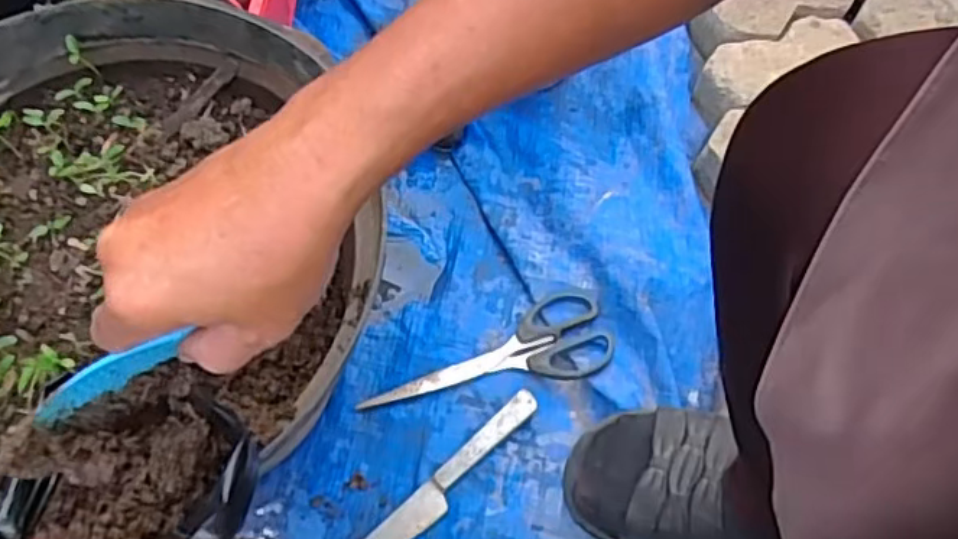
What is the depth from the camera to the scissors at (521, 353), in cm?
64.0
